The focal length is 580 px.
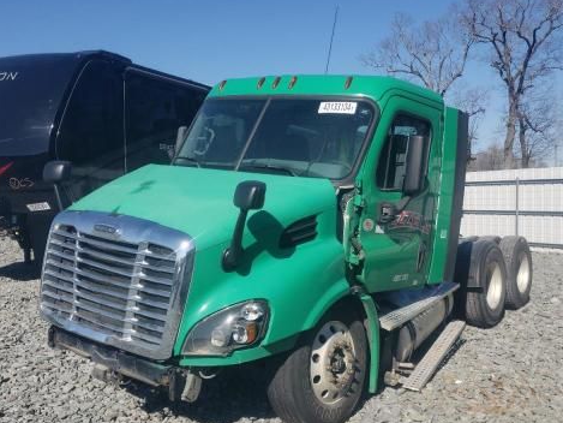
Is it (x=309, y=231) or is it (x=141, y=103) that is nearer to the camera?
(x=309, y=231)

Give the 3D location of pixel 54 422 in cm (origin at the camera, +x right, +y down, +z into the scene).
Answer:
(-168, 157, 431)

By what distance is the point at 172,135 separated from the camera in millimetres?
9411

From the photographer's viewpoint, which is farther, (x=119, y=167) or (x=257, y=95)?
(x=119, y=167)

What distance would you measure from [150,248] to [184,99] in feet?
20.9

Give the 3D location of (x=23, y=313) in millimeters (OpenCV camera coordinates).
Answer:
(-3258, 1285, 7407)

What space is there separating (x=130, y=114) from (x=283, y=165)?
4647 millimetres

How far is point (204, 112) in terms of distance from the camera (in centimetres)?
550

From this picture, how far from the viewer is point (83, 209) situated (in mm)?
4230

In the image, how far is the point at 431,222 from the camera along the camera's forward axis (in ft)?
18.8

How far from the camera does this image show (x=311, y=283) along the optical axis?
3.89 meters

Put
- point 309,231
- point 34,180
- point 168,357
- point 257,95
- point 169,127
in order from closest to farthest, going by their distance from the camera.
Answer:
point 168,357
point 309,231
point 257,95
point 34,180
point 169,127

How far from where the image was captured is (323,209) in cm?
420

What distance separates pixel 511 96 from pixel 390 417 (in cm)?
3243

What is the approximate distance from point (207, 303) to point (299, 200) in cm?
101

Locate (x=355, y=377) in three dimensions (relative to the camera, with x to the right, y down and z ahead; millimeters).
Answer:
(572, 1277, 4383)

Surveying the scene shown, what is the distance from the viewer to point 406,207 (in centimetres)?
506

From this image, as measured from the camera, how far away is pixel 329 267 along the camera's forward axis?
408cm

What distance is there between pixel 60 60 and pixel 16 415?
5.14 metres

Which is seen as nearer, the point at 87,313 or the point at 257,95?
the point at 87,313

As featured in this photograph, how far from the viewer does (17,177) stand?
25.2 ft

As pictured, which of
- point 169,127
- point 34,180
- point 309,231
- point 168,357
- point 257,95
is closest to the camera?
point 168,357

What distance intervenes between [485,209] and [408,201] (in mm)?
12526
